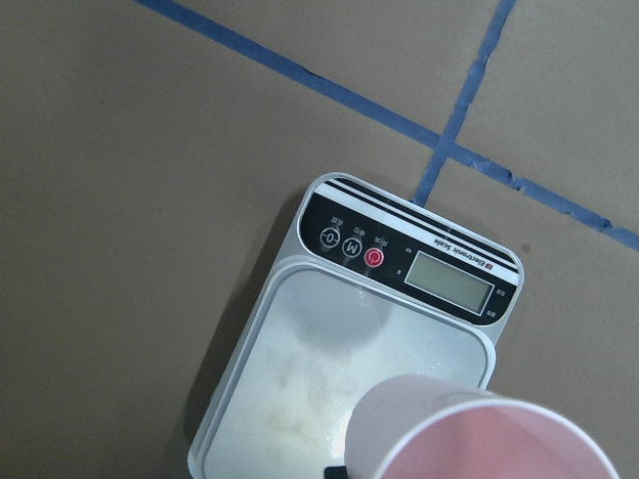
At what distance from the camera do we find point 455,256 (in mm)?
291

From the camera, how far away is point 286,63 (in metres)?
0.289

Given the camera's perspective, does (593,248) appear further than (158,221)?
Yes

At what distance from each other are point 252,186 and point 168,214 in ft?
0.175

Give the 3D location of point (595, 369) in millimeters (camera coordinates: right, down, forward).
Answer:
(192, 91, 331)

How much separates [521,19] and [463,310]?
0.189m

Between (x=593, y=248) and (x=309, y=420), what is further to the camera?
(x=593, y=248)

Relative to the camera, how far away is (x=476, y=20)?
0.300 metres

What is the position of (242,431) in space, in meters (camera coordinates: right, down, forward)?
(-0.044, 0.109, 0.270)

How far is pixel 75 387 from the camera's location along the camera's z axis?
0.956ft

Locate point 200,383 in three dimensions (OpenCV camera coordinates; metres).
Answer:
(-0.075, 0.091, 0.300)

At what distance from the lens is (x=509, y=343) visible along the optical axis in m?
0.322

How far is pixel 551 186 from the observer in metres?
0.316

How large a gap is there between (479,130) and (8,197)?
29.0 cm

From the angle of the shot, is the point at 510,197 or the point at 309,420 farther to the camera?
the point at 510,197

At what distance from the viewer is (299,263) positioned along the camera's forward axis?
0.874 ft

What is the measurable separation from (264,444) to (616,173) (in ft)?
0.941

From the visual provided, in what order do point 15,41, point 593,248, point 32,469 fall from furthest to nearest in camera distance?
point 593,248
point 32,469
point 15,41

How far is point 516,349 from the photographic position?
0.323 meters

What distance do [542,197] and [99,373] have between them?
304mm

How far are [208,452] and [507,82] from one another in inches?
11.42

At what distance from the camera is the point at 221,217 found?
11.53 inches

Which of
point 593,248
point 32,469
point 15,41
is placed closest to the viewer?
point 15,41
